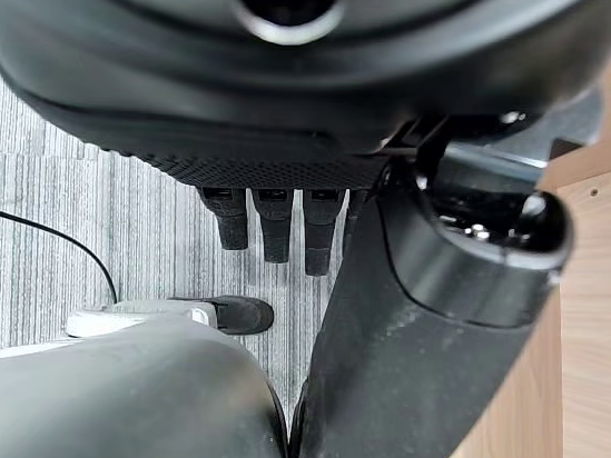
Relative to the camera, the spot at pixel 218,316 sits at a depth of 49.7 centimeters.
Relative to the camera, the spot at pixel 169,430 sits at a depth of 6.8 centimeters.
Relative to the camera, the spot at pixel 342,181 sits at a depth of 9.0 centimeters.
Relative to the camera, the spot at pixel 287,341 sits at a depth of 59.3 centimeters.
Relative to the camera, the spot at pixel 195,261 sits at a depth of 57.6 centimeters.
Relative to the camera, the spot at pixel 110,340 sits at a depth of 9.7 centimeters.
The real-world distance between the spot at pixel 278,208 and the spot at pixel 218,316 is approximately 39.5 centimeters.
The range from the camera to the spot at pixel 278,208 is 14.6 centimeters.
